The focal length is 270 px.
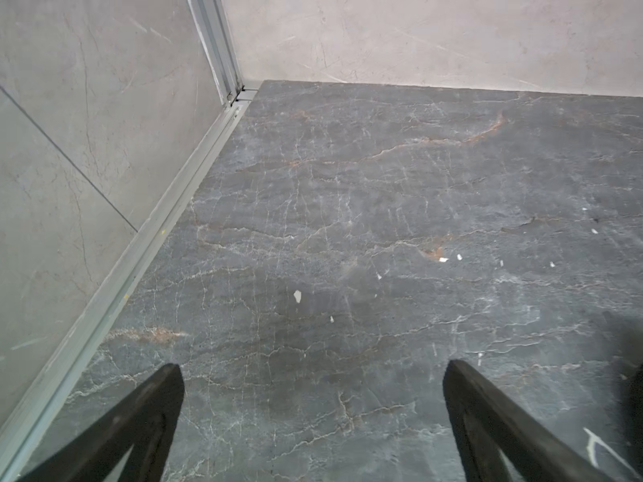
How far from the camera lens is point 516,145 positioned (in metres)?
0.312

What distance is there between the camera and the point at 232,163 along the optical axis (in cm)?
33.1

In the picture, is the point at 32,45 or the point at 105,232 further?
the point at 105,232

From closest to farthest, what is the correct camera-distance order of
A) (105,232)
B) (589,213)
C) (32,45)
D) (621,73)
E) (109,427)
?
(109,427) < (32,45) < (589,213) < (105,232) < (621,73)

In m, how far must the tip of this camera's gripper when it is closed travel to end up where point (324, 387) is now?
0.111

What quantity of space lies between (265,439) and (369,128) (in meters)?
0.321

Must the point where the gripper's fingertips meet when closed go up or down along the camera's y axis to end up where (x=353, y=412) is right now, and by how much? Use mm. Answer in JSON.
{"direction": "down", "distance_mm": 60}

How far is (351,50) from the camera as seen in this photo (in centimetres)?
39.1

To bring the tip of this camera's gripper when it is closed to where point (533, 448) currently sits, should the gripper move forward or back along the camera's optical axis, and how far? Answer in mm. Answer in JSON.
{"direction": "back", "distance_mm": 33}

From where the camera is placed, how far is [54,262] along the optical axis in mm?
247

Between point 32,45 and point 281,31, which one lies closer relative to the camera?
point 32,45

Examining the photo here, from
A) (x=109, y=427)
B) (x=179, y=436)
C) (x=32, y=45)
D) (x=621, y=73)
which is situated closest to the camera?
(x=109, y=427)

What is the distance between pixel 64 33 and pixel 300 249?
28.1 cm

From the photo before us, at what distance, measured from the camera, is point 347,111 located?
0.372 metres

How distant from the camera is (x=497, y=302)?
0.218 meters

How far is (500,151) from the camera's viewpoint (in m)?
0.308

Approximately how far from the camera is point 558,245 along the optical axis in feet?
0.789

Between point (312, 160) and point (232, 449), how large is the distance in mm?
265

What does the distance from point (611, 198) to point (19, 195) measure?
530 millimetres

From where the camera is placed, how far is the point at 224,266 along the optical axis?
254 millimetres

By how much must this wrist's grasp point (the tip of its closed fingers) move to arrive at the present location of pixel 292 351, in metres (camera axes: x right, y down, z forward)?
(-0.019, 0.031, 0.113)

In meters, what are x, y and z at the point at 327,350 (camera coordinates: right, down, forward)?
(0.004, 0.077, 0.208)

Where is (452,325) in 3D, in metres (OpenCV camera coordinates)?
(0.099, 0.060, 0.211)

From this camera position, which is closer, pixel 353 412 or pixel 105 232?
pixel 353 412

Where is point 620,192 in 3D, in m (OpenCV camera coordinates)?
(0.285, -0.044, 0.266)

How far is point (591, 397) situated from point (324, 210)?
0.231m

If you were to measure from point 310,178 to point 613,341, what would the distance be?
0.277 m
